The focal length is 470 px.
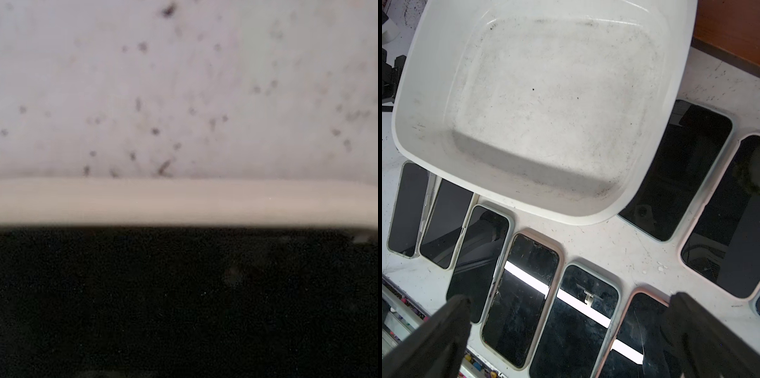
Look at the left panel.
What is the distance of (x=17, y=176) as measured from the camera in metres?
0.070

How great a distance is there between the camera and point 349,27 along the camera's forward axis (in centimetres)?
6.5

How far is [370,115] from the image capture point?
0.226ft

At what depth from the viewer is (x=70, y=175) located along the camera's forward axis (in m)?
0.071

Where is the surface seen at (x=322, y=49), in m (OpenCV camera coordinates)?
(0.018, -0.017, 0.066)

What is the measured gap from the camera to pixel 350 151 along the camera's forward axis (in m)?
0.070

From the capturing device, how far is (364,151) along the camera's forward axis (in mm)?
70

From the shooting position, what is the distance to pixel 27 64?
0.066 meters

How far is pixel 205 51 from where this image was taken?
66mm

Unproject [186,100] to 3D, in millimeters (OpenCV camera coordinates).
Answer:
(-1, -11, 68)

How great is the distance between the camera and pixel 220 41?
6.6 centimetres

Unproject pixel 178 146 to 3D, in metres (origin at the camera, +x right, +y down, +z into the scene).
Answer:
(-0.002, -0.005, 0.070)
